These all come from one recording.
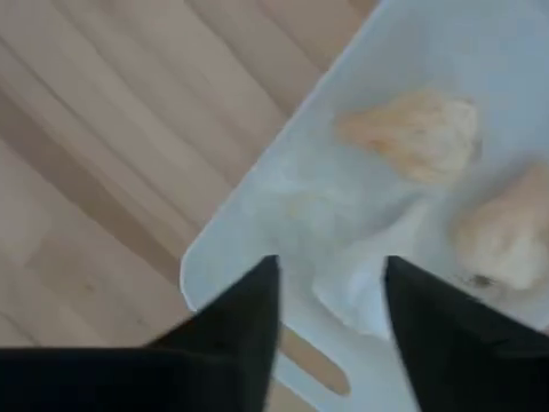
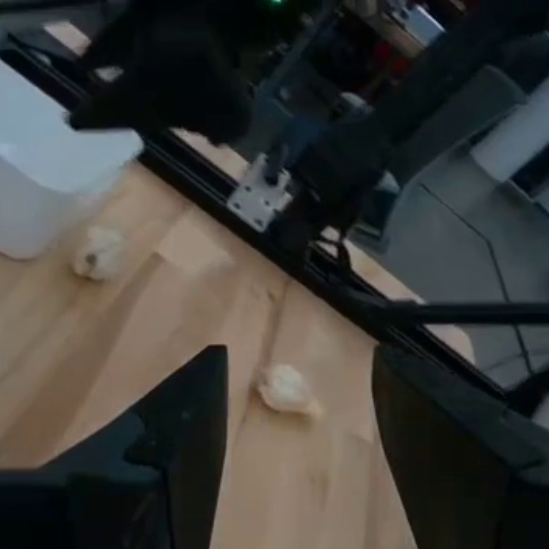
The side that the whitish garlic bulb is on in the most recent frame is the left.
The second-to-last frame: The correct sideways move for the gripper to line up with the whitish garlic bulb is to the right.
